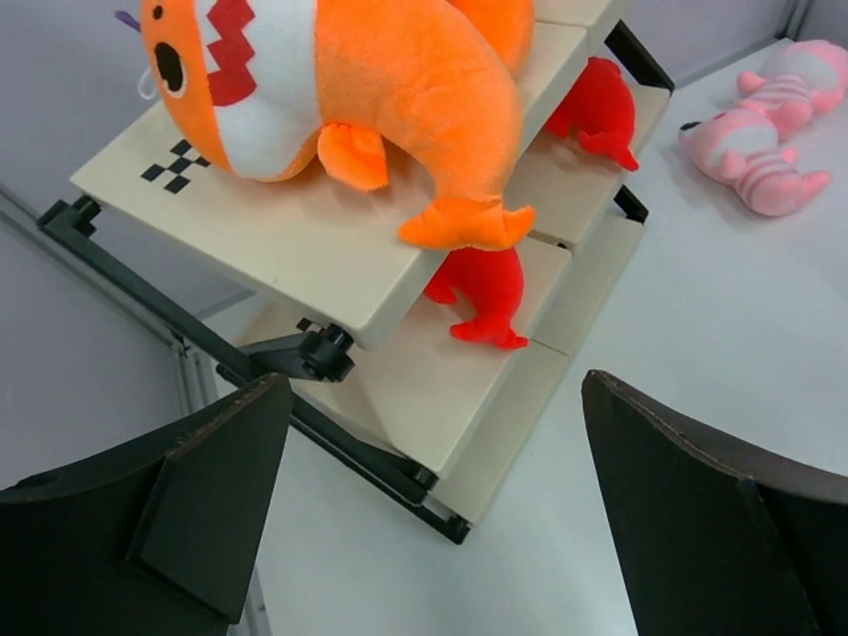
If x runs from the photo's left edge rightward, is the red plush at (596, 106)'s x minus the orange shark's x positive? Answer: yes
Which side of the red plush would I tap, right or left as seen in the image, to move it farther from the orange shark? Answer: left
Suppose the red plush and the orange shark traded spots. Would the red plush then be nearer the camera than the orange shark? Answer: yes
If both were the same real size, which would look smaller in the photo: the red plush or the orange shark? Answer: the red plush
